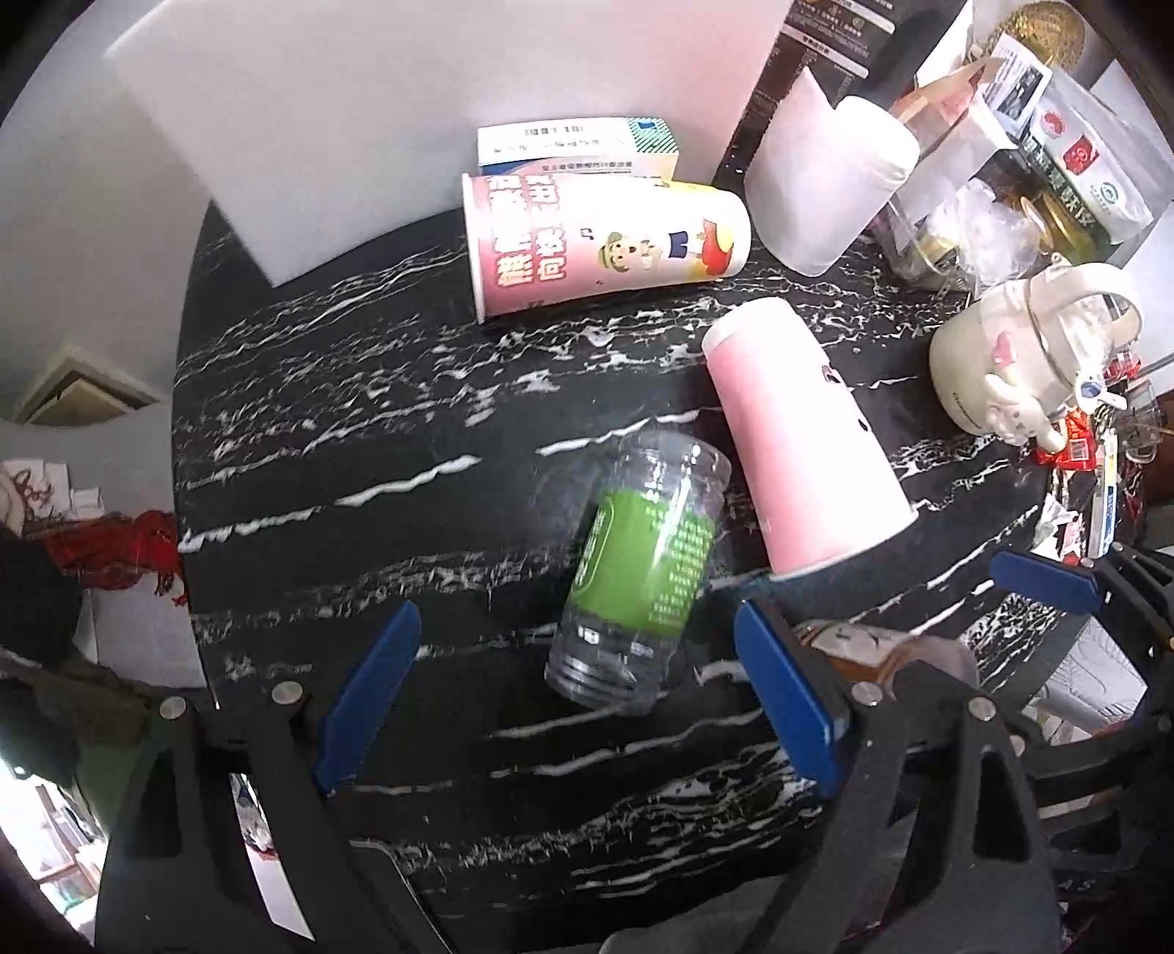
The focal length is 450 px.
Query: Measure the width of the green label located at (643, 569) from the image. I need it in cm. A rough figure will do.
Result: Probably around 5cm.
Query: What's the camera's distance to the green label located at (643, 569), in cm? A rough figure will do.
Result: 19cm from the camera.
